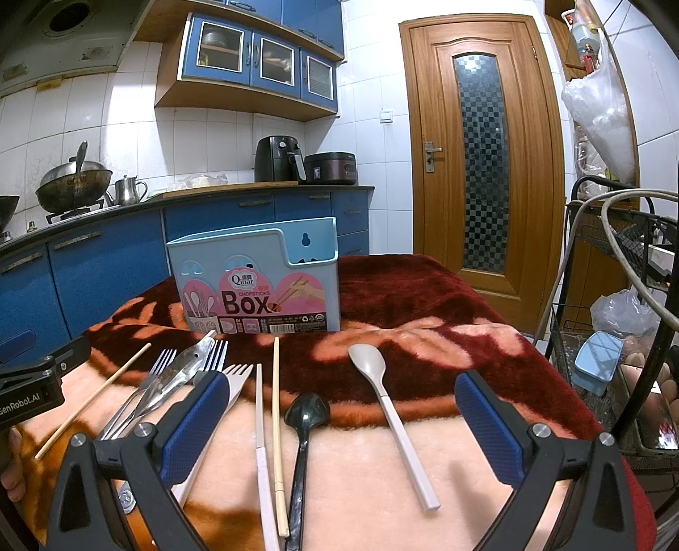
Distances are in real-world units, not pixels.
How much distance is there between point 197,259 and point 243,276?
0.057 metres

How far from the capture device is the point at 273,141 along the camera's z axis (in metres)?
1.238

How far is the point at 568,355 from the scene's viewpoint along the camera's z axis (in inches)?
10.49

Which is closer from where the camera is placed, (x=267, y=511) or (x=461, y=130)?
(x=267, y=511)

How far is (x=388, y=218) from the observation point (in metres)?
1.635

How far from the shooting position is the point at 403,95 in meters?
1.349

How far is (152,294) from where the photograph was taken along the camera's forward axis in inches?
16.32

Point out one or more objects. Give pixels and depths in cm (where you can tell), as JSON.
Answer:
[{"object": "pale spoon", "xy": [387, 403], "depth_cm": 16.1}, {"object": "wire rack", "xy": [629, 227]}, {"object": "blue box", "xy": [255, 283], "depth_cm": 26.5}, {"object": "bare blanket", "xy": [451, 430], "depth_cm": 13.7}]

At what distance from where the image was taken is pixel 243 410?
6.50 inches

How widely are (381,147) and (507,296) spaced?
1139 mm

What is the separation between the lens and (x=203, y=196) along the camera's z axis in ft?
2.572

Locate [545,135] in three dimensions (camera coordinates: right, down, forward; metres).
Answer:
(1.045, -0.741, 0.969)

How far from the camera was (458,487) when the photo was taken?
0.098m

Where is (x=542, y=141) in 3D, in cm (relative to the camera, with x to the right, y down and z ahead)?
(102.9, -71.0, 99.1)

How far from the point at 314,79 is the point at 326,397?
1.760 m

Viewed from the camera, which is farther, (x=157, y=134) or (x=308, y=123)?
(x=308, y=123)

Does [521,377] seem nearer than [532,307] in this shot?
Yes

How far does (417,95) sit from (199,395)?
67.57 inches
